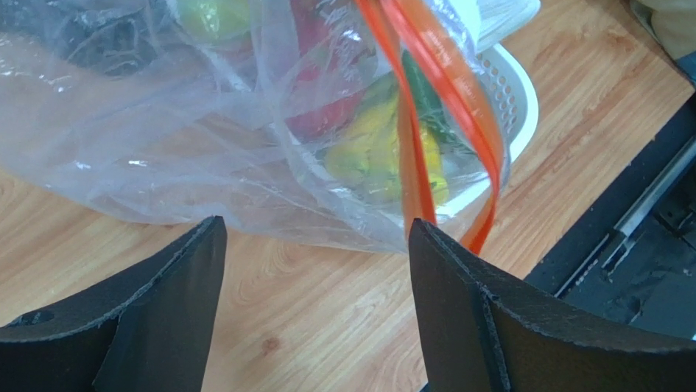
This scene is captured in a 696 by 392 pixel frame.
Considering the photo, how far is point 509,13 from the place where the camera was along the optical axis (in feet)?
1.407

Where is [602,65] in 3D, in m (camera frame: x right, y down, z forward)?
(0.326, -0.168, 0.625)

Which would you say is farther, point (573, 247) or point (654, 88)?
point (654, 88)

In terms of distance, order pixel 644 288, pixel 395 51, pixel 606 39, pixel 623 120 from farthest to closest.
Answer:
pixel 606 39
pixel 623 120
pixel 644 288
pixel 395 51

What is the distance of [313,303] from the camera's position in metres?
0.437

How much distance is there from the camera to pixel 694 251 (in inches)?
21.48

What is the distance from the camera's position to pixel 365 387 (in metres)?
0.423

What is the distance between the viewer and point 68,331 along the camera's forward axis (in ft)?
0.206

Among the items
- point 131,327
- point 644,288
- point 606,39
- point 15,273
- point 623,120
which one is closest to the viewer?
point 131,327

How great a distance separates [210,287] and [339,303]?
32.5 centimetres

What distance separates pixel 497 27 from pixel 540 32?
224 millimetres

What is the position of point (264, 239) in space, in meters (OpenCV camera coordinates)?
(-0.079, 0.041, 0.446)

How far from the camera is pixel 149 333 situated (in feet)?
0.269

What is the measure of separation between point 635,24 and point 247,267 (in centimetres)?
62.0

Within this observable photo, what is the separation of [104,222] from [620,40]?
67.2 cm

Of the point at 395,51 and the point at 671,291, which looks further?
the point at 671,291

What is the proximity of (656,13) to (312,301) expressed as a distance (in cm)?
59.0

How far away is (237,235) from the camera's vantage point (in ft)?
1.452

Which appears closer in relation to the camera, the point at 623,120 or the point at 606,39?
the point at 623,120

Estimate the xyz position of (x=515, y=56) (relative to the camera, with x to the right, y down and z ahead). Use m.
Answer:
(0.208, -0.174, 0.599)

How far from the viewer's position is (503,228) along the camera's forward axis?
1.671 feet

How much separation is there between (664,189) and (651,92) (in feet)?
0.456

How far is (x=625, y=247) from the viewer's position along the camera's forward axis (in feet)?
1.749
